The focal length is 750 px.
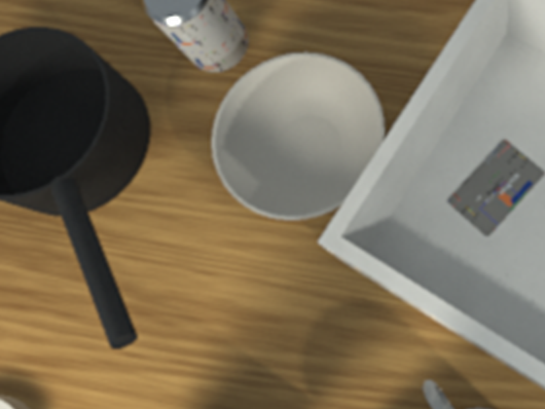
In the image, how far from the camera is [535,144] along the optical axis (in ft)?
2.286

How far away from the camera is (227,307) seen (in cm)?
75.2

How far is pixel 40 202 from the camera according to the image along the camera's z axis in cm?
75.4

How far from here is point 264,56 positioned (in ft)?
2.629

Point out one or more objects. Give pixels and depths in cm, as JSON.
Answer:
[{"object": "card", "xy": [496, 188], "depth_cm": 69.8}, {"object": "can", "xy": [194, 15], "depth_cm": 69.7}]
